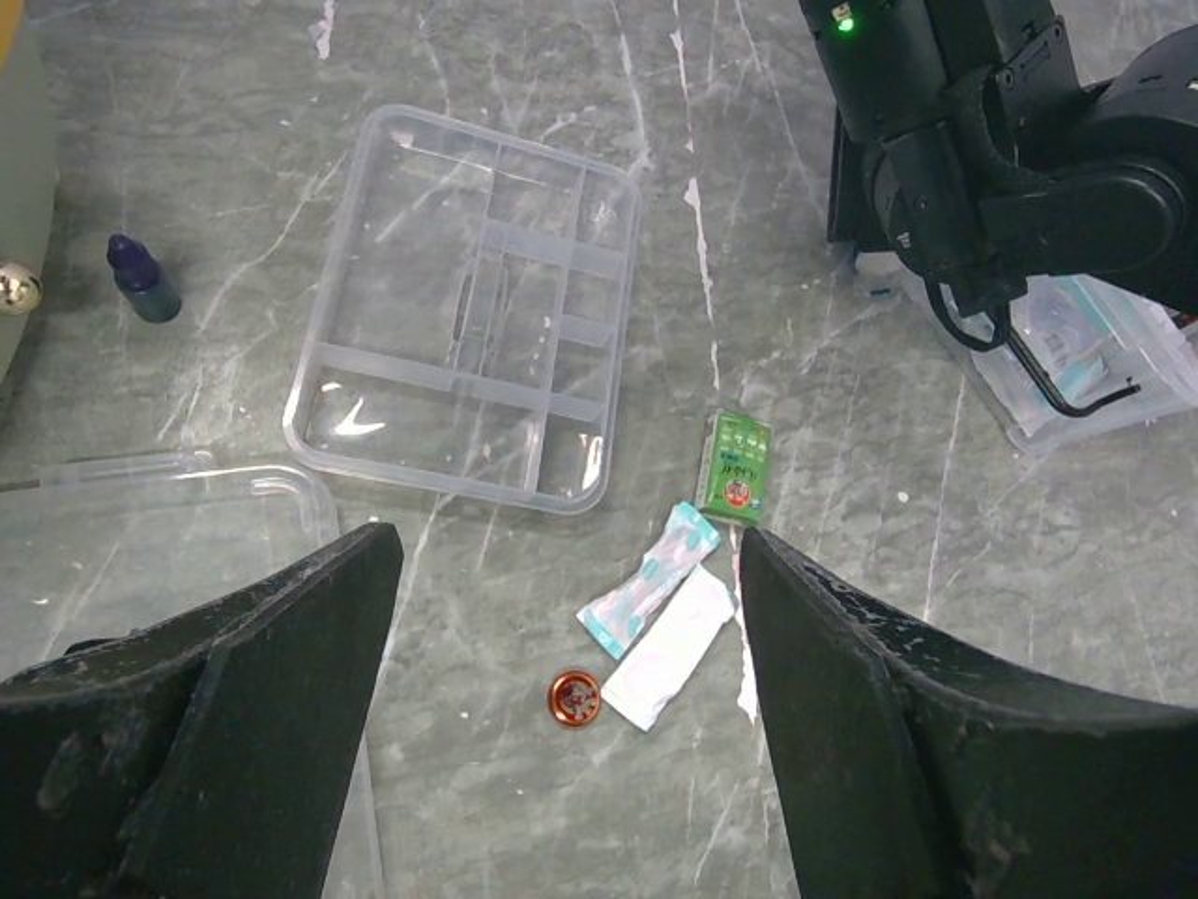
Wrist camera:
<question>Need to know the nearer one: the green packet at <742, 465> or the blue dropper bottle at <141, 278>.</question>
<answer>the blue dropper bottle</answer>
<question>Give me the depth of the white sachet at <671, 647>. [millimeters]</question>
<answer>around 376 millimeters</answer>
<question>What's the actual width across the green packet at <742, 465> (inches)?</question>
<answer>around 1.5 inches</answer>
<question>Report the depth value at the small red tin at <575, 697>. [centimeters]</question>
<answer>around 35.7 centimeters</answer>
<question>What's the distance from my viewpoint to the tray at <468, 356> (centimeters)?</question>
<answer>around 39.4 centimeters</answer>
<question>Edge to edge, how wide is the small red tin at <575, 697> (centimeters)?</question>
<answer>around 2.6 centimeters</answer>
